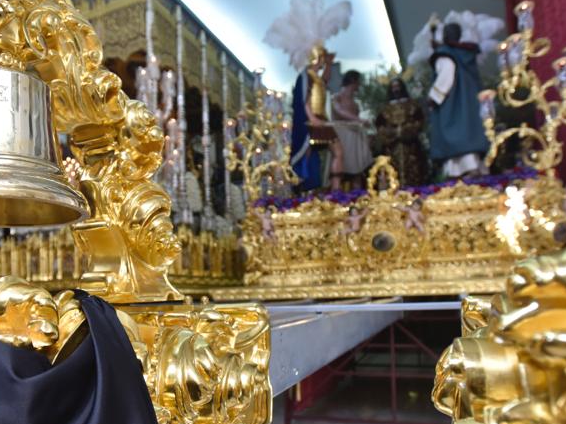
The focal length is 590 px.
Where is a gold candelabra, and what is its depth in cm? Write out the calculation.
Position in the image: (534, 93)
Edge pixels: (530, 0), (534, 166)
Apparent span = √((534 - 530)² + (166 - 0)²) = 166 px
Actual span ≈ 128.0 cm
Distance = focal length · actual span / apparent span = 590 · 128.0 / 166 = 454.9 cm
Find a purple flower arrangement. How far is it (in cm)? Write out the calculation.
Position in the image: (417, 191)
Edge pixels: (253, 205), (538, 174)
Apparent span = √((538 - 253)² + (205 - 174)²) = 287 px
Actual span ≈ 240.9 cm
Distance = focal length · actual span / apparent span = 590 · 240.9 / 287 = 495.2 cm
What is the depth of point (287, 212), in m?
5.121
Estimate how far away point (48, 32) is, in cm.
199.1
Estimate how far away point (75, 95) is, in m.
2.091
